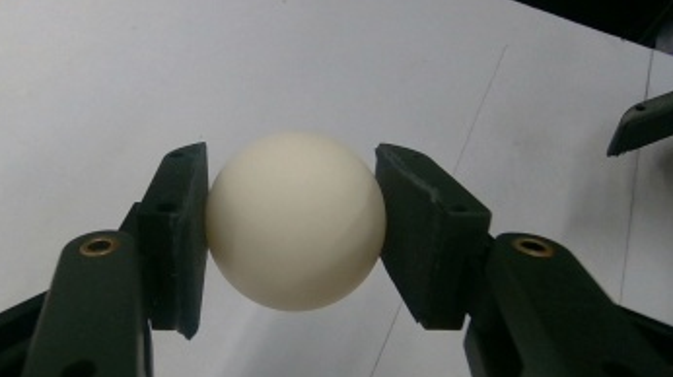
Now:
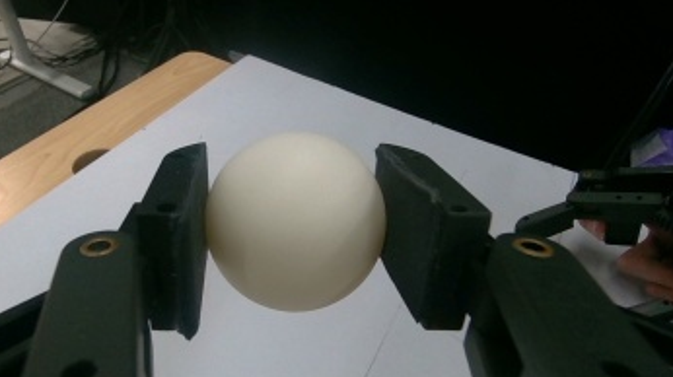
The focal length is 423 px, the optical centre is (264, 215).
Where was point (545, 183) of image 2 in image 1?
[613, 64]
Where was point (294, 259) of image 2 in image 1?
moved
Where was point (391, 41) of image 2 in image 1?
out of view
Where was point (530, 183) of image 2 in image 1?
[593, 65]
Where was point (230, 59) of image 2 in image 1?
out of view
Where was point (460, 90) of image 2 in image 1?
out of view
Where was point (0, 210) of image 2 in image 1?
out of view
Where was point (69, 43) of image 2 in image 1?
out of view
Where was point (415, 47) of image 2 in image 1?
out of view
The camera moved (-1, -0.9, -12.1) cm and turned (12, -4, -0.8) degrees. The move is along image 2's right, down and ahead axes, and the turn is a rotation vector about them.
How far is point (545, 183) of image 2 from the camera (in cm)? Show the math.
Same point in image 1: (613, 64)
Lens distortion: small
Corrected for the turn = (613, 64) rotated by (-12, 4, 0.8) degrees = (647, 157)
Disparity in x = 647 − 545 = 102 px
Pixels from centre = 647 − 264 = 383 px
Depth = (focal length × move right − pixels from centre × move ahead) / disparity = (423 × (-1) − 383 × (-12.1)) / 102 = (-423 − (-4634.3)) / 102 = 4211.3 / 102 = 41.3 cm
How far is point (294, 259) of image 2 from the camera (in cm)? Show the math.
Same point in image 1: it moved, so can't triangulate
Depth ≈ 9.4 cm
